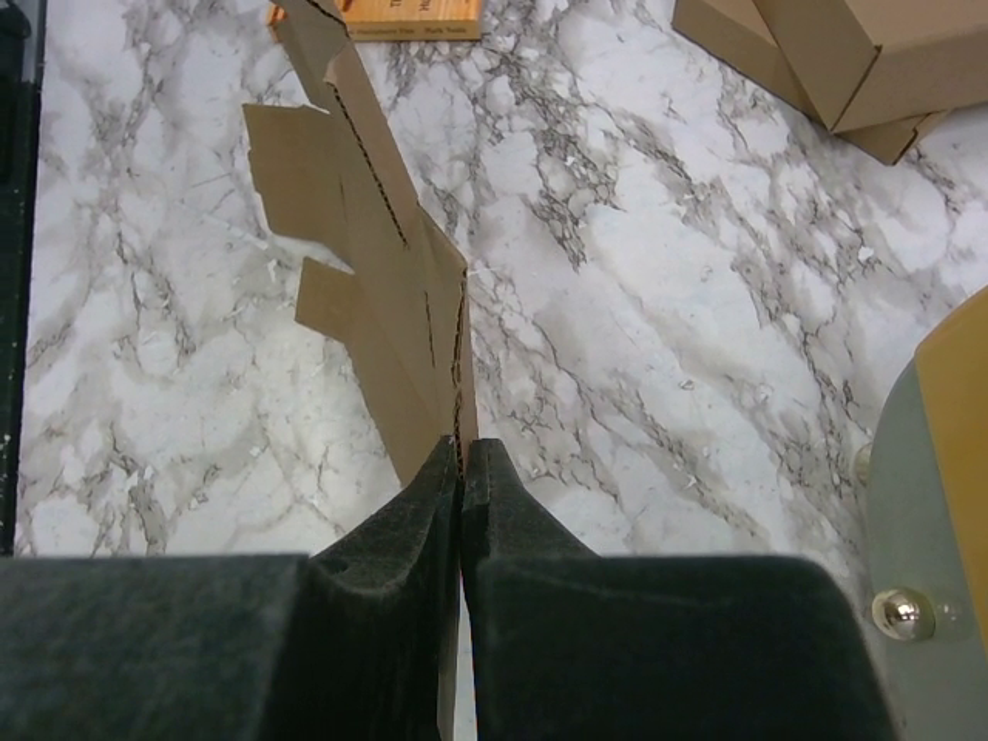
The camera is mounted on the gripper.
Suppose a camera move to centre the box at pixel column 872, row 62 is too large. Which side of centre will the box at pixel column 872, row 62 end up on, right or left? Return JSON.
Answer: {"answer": "left"}
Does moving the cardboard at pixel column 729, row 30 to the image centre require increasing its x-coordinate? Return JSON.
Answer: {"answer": "no"}
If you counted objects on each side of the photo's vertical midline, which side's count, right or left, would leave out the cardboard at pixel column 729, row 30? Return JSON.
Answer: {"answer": "left"}
